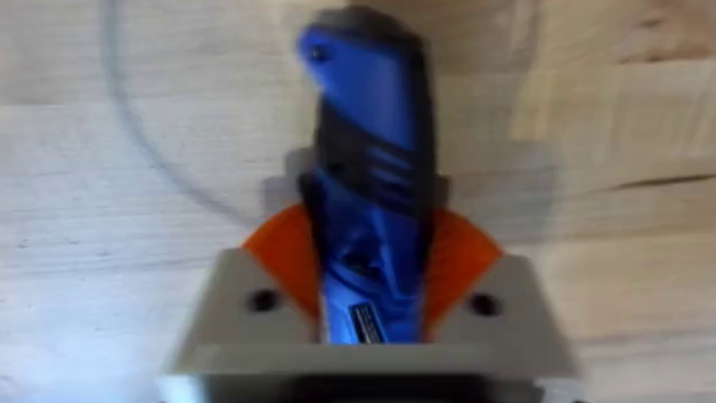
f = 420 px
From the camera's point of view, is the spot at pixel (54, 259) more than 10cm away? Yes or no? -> Yes
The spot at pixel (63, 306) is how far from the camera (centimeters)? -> Roughly 22.8cm
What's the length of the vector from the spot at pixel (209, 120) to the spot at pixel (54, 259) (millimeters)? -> Roughly 115mm
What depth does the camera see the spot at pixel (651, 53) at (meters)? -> Roughly 0.170m
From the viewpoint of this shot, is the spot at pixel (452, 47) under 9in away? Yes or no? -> Yes
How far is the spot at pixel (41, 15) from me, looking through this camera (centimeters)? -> Roughly 15.3cm
